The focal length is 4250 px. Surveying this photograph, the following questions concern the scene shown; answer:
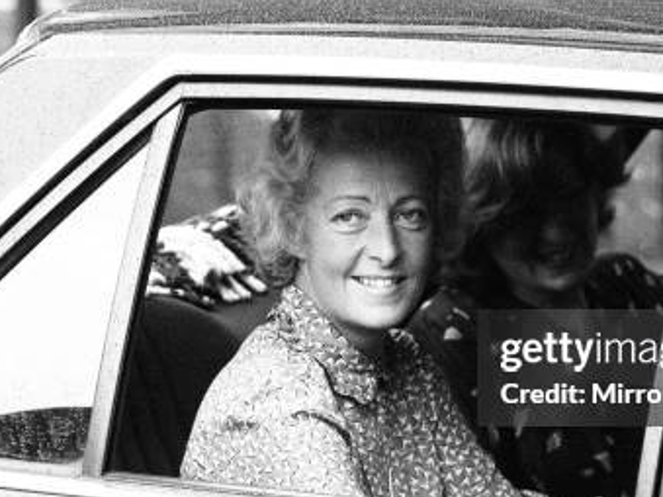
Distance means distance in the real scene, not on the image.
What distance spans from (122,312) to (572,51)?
587 millimetres

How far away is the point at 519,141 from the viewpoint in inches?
260

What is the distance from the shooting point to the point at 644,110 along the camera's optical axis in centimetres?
448

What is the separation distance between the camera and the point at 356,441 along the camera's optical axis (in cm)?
532

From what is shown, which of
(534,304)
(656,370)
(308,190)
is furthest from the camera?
(534,304)

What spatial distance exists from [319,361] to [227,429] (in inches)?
14.2

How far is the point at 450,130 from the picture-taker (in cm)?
560

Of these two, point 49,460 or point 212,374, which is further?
point 212,374

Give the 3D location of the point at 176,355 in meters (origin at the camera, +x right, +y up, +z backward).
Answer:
(-0.21, -0.14, -5.78)

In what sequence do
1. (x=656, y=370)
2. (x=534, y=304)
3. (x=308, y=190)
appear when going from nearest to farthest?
(x=656, y=370)
(x=308, y=190)
(x=534, y=304)

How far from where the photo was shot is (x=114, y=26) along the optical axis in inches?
198

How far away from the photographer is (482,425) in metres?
5.83

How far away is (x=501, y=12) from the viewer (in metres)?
4.82

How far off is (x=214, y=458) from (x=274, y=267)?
65 centimetres

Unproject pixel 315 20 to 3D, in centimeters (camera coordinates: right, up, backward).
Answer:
(-2, 26, -483)

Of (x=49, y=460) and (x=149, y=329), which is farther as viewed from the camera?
(x=149, y=329)

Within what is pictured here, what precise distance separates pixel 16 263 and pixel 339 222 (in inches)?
29.9

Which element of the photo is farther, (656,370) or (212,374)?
(212,374)

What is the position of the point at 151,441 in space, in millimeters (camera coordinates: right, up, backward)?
(-217, -233, -5133)

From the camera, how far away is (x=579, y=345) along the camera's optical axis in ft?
17.1

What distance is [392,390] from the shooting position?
571 centimetres

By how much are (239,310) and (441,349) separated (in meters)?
0.34

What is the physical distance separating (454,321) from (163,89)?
2024mm
